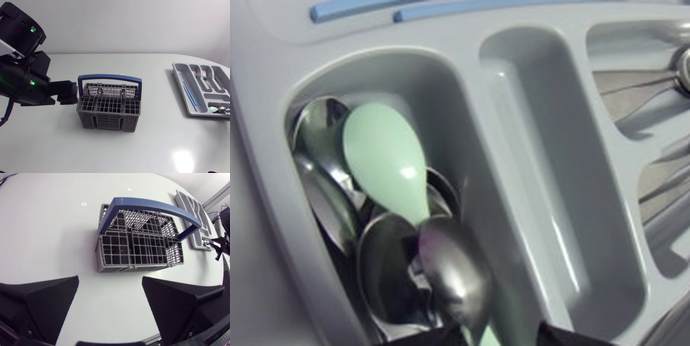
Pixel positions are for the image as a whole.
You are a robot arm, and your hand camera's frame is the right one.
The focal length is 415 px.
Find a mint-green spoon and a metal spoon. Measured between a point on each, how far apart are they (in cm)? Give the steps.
Mint-green spoon: pixel (394, 155), depth ~ 13.0 cm
Metal spoon: pixel (439, 273), depth ~ 13.2 cm
Offset across the image ~ 4.1 cm
Depth offset = 13.2 - 13.0 = 0.2 cm
Straight-line distance = sqrt(offset across the image**2 + depth offset**2) = sqrt(4.1**2 + 0.2**2) = 4.1 cm
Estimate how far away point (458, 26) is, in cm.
12.6
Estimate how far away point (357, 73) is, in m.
0.12
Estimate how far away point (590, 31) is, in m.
0.17
